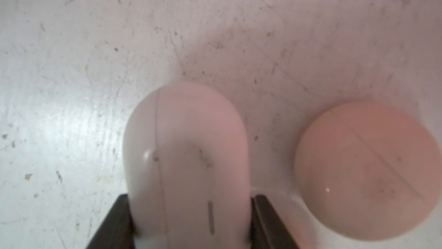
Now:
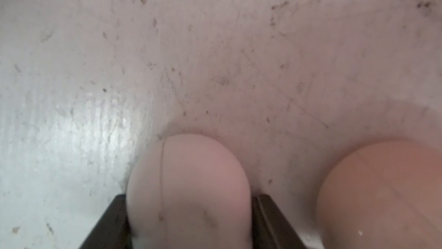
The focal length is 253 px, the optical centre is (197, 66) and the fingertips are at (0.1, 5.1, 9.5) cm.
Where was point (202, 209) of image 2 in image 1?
[198, 148]
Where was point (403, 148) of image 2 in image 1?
[370, 106]
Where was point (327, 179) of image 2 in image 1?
[304, 135]
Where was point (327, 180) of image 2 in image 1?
[304, 136]
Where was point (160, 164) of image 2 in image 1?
[155, 103]
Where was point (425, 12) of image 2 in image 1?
out of view
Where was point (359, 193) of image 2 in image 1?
[330, 141]
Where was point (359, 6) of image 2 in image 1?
out of view
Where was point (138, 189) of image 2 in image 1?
[133, 128]
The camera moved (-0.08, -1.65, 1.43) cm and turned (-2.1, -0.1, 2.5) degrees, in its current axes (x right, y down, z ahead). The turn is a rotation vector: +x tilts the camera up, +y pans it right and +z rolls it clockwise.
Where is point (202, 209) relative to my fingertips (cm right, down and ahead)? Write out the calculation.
In image 1: (198, 148)
Lens distortion: small
Without the rotation = (198, 148) rotated by (2.1, 0.1, -2.5) degrees = (202, 138)
Disparity in y = 138 − 209 = -71 px
Pixels from centre = 138 − 66 = 72 px
Depth = (focal length × move down − pixels from centre × move ahead) ÷ disparity = (253 × (-1.65) − 72 × 1.43) ÷ (-71) = (-417.45 − 102.96) ÷ (-71) = -520.41 ÷ (-71) = 7.3 cm
Right of the camera ≈ 0.2 cm
Down from the camera ≈ 3.9 cm
Offset = (right, down, depth) − fingertips = (0.2, 3.9, 7.3) − (0.1, 5.1, 9.5) = (0.1, -1.2, -2.2) cm
Is that point where the fingertips would close? no
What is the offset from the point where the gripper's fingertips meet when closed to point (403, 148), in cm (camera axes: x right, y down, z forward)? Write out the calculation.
In image 1: (370, 106)
Lens distortion: small
Without the rotation = (370, 106) rotated by (2.1, 0.1, -2.5) degrees = (371, 89)
Disparity in y = 89 − 148 = -59 px
Pixels from centre = 89 − 66 = 23 px
Depth = (focal length × move down − pixels from centre × move ahead) ÷ disparity = (253 × (-1.65) − 23 × 1.43) ÷ (-59) = (-417.45 − 32.89) ÷ (-59) = -450.34 ÷ (-59) = 7.6 cm
Right of the camera ≈ 6.2 cm
Down from the camera ≈ 2.3 cm
Offset = (right, down, depth) − fingertips = (6.2, 2.3, 7.6) − (0.1, 5.1, 9.5) = (6.1, -2.8, -1.9) cm
Is that point where the fingertips would close? no
